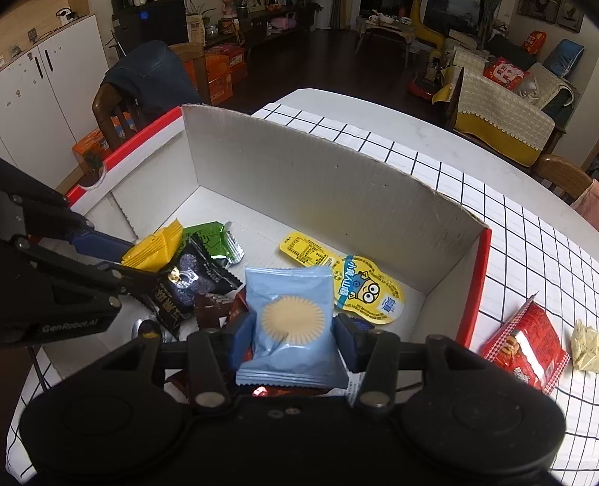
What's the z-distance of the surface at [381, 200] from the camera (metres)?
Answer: ~0.195 m.
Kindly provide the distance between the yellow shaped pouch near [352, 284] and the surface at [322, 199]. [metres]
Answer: ~0.076 m.
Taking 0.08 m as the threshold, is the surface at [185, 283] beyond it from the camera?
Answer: Yes.
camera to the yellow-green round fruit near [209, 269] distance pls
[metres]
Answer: Yellow-green round fruit not found.
